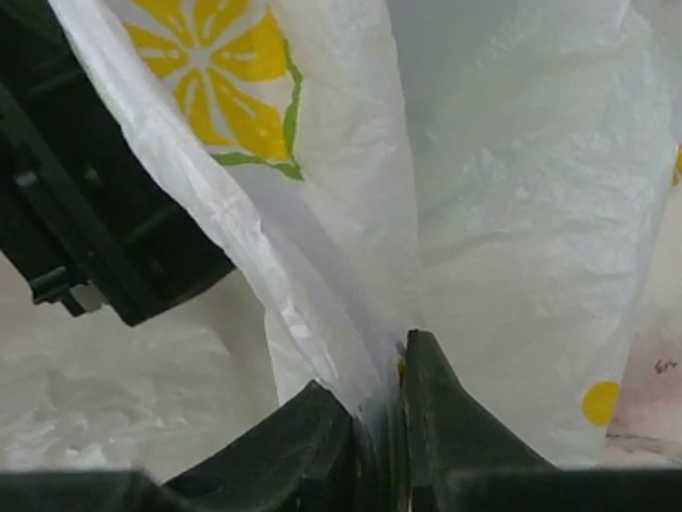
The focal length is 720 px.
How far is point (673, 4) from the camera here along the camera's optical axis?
8.84 inches

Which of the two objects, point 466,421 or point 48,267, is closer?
point 466,421

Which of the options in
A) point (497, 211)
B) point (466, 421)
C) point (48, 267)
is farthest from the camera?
point (497, 211)

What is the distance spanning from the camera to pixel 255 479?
0.077 metres

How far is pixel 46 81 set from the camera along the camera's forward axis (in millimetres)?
161

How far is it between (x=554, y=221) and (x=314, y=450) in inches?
6.04

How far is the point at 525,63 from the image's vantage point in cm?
22.7

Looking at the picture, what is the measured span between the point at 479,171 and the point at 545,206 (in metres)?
0.025

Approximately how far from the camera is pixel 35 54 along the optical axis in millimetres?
159

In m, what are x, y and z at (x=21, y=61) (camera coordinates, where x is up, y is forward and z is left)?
(0.041, 0.158, 0.067)

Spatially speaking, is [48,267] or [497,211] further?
[497,211]

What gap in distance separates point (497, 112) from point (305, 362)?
0.462 feet

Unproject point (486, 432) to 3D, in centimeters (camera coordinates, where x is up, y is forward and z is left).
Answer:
(-2.2, 9.0, -1.9)

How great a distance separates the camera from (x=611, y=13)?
0.217 metres

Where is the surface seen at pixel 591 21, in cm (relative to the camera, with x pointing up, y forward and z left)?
(7.4, 21.9, -7.9)

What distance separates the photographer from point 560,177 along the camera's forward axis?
22.1cm

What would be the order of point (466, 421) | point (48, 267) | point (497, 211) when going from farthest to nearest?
point (497, 211) → point (48, 267) → point (466, 421)

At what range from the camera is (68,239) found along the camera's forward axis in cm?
17.3

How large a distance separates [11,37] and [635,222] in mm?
170

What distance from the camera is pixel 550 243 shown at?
0.218 m

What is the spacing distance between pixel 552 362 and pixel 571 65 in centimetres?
9.4

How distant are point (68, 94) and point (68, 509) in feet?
0.479
